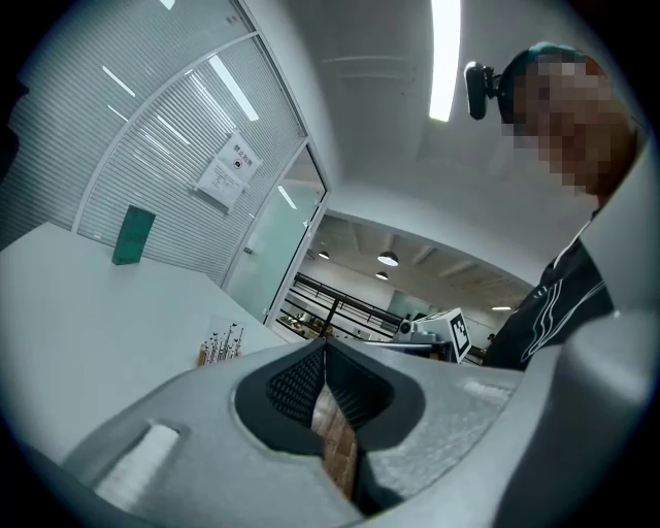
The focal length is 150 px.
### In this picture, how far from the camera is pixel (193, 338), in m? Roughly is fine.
I'd estimate 0.37 meters.

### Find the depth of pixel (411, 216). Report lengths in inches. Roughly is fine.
It's 82 inches away.

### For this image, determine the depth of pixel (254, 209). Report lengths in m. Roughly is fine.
I'd say 1.25 meters.

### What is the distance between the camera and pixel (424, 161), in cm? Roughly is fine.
I'd estimate 218 centimeters.

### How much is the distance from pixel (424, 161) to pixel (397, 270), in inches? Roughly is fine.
Around 154 inches.

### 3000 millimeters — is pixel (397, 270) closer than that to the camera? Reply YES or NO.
NO.

